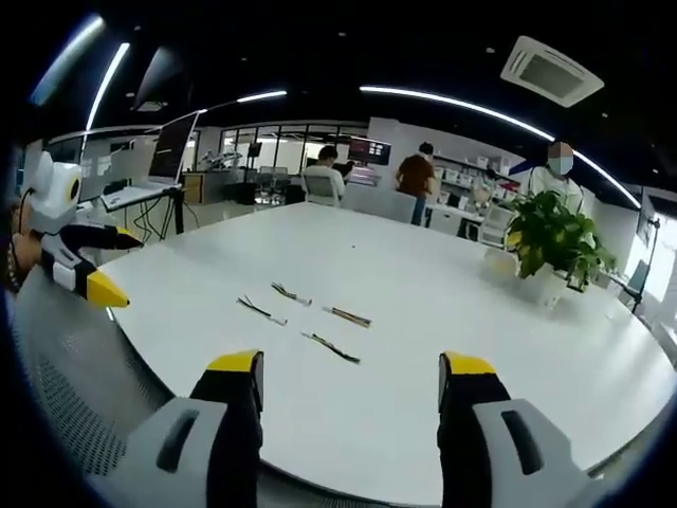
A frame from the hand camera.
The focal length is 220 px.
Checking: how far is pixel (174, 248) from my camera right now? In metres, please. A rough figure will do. 0.47 m
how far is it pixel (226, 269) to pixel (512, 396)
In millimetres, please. 563 mm
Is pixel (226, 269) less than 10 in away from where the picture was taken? no
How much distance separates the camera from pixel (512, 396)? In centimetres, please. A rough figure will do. 20 cm
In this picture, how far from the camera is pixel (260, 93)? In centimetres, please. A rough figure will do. 365 cm
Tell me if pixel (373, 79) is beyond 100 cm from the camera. yes
